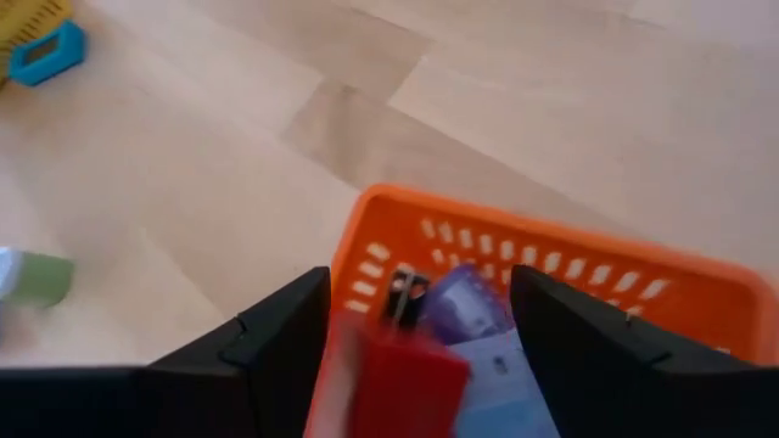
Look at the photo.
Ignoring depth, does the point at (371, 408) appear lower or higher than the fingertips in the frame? lower
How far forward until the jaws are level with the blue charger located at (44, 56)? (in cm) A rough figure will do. roughly 26 centimeters
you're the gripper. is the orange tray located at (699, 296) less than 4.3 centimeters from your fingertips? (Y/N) N
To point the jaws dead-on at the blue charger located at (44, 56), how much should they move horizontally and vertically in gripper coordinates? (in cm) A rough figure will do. left 30 centimeters / up 7 centimeters
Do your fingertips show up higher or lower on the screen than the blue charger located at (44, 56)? lower
